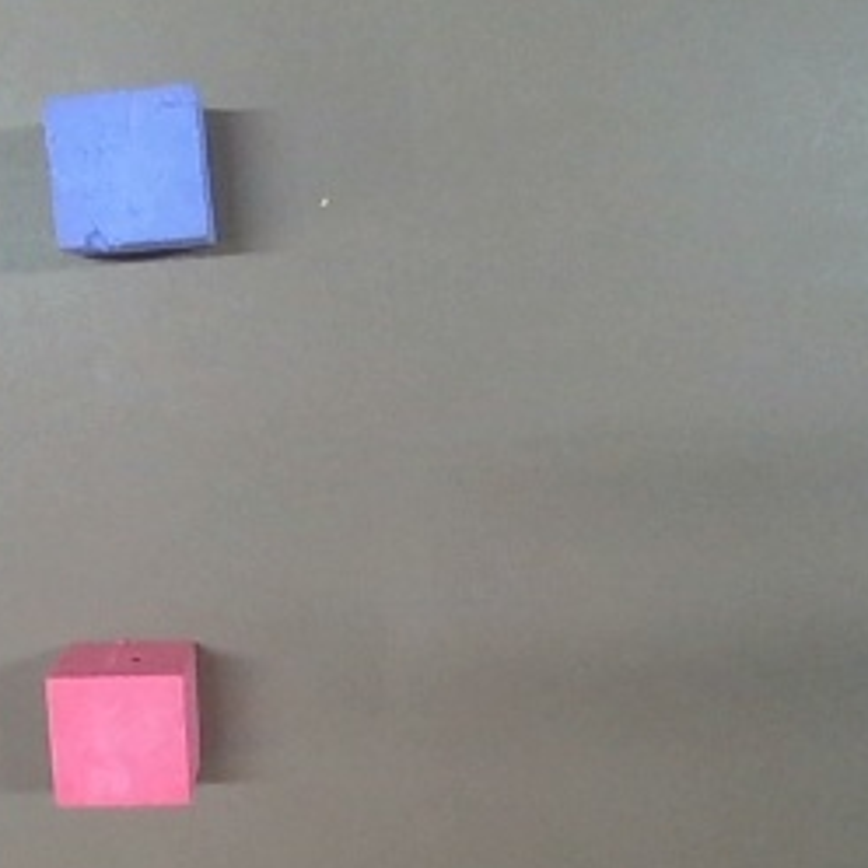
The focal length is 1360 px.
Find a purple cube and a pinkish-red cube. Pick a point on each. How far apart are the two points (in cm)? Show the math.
Purple cube: pixel (134, 176), depth ≈ 53.3 cm
Pinkish-red cube: pixel (124, 726), depth ≈ 58.6 cm
Difference in the image plane ≈ 22.1 cm
Depth difference = 58.6 − 53.3 = 5.3 cm
Straight-line distance = √(difference in the image plane² + depth difference²) = √(22.1² + 5.3²) = 22.7 cm
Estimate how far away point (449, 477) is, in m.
0.61
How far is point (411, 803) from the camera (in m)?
0.65
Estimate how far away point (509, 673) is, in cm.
63.2
